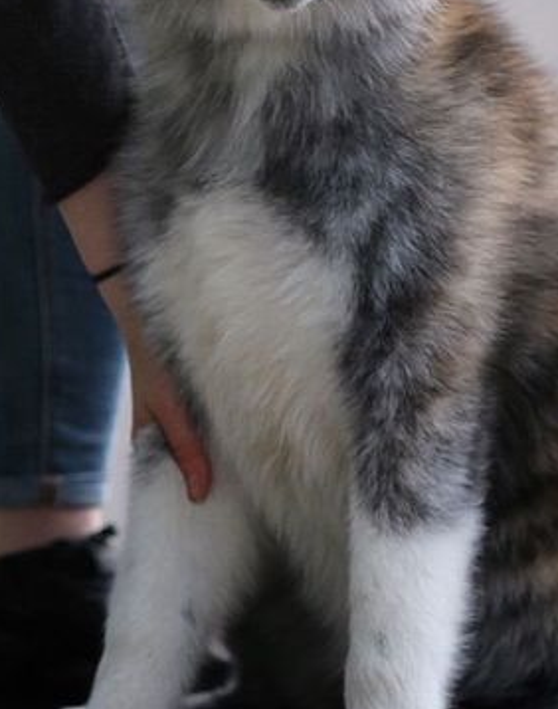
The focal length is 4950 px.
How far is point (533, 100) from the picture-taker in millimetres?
6800

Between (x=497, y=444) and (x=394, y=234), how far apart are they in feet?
1.57

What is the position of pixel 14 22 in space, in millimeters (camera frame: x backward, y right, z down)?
(-6529, -348, -437)

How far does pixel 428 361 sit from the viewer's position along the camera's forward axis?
20.5ft

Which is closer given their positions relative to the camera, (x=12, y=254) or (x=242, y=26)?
(x=242, y=26)

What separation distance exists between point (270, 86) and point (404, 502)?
60 cm

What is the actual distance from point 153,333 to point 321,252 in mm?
463

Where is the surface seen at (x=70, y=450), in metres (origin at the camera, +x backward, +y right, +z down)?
(-7.73, -0.33, 0.15)

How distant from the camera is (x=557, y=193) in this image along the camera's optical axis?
6.71 meters

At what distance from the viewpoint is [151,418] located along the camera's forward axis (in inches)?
266

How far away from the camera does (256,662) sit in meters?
7.21

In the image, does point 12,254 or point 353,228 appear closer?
point 353,228

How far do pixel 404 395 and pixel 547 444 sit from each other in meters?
0.49

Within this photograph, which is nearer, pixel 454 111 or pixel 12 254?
pixel 454 111

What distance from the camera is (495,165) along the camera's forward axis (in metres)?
6.50

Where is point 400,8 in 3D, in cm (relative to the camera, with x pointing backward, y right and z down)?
(-653, 16, -46)

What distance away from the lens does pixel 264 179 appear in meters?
6.38

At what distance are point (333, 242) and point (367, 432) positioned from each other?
0.25 metres

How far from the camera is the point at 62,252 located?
7665mm

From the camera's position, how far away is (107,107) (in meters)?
6.74

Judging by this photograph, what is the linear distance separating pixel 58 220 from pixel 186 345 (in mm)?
1105
